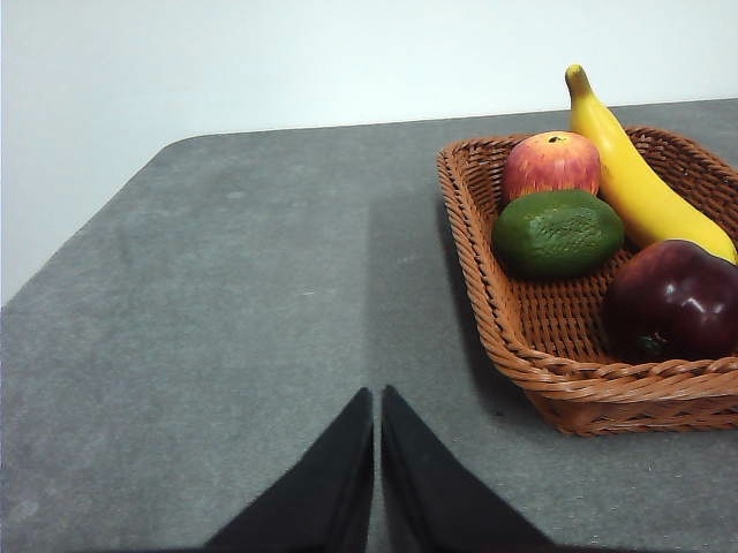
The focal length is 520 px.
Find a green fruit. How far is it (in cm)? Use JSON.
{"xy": [559, 234], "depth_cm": 31.6}
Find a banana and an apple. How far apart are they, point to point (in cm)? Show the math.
Banana: pixel (634, 173), depth: about 37.1 cm
Apple: pixel (552, 165), depth: about 36.2 cm
Gap across the image: about 6.0 cm
Depth gap = 37.1 - 36.2 = 0.9 cm
Total distance = sqrt(gap across the image^2 + depth gap^2) = sqrt(6.0^2 + 0.9^2) = 6.1 cm
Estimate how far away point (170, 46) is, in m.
0.644
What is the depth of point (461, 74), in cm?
67.9
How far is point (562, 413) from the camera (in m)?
0.237
